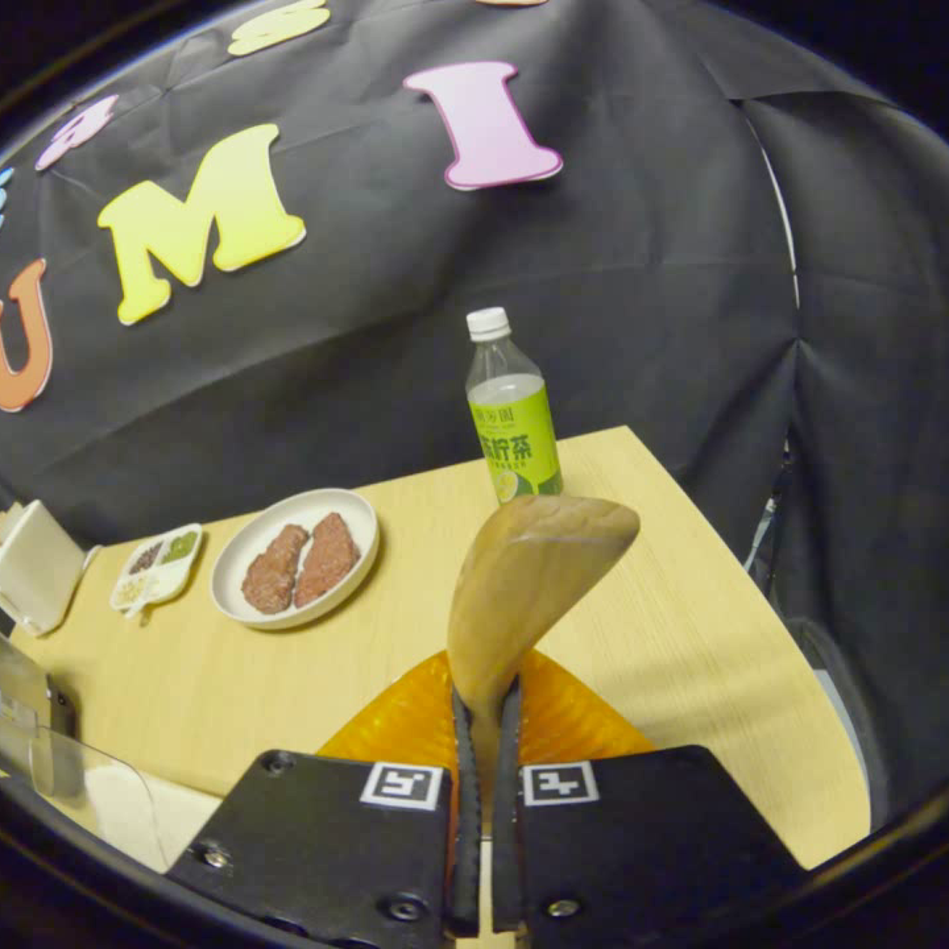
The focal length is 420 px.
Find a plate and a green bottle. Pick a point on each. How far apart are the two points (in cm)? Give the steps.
Plate: pixel (302, 509), depth: about 48.6 cm
Green bottle: pixel (508, 384), depth: about 31.1 cm
Difference across the image: about 26.5 cm
Depth difference = 48.6 - 31.1 = 17.5 cm
Distance = sqrt(difference across the image^2 + depth difference^2) = sqrt(26.5^2 + 17.5^2) = 31.8 cm
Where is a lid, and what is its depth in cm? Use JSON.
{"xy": [490, 327], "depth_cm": 29.3}
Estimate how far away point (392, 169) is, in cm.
43.3
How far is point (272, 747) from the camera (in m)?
0.235
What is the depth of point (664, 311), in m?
0.559
